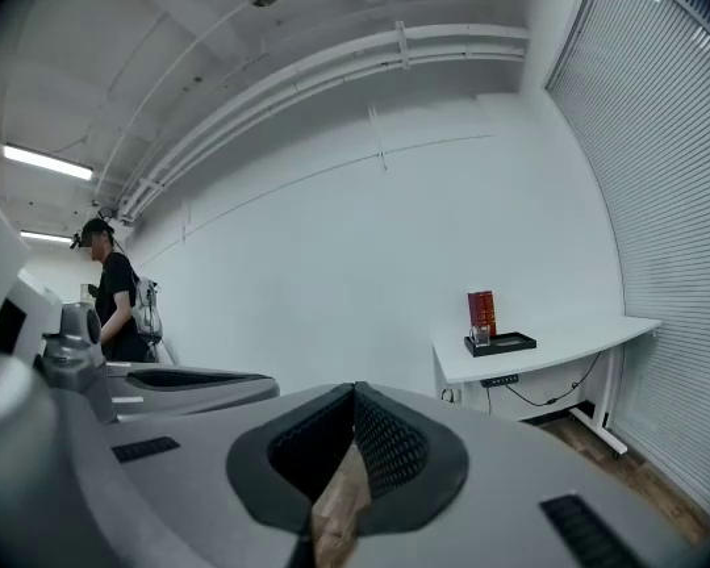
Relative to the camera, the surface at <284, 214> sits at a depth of 151.5cm.
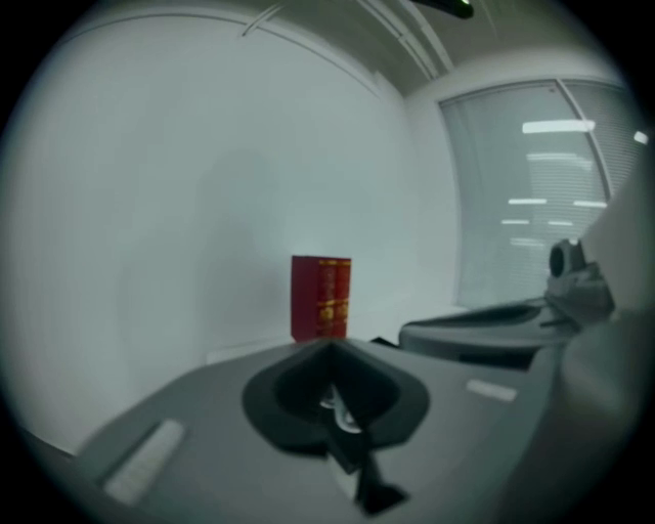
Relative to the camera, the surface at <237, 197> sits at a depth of 35.9cm.
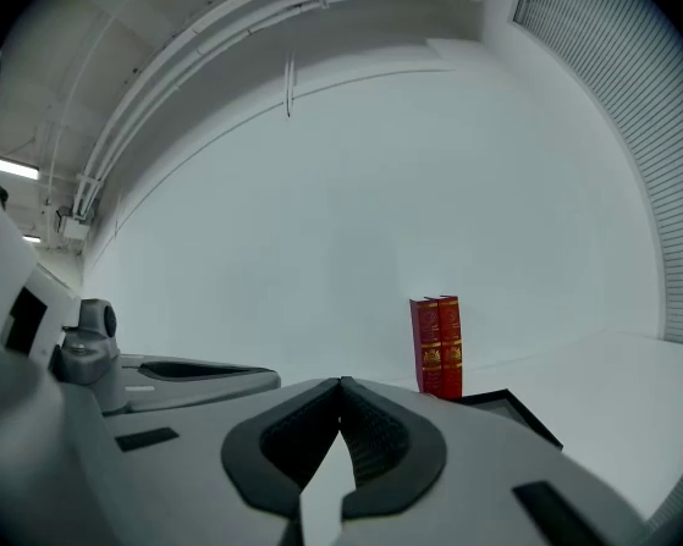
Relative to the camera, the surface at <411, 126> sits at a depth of 61.6cm.
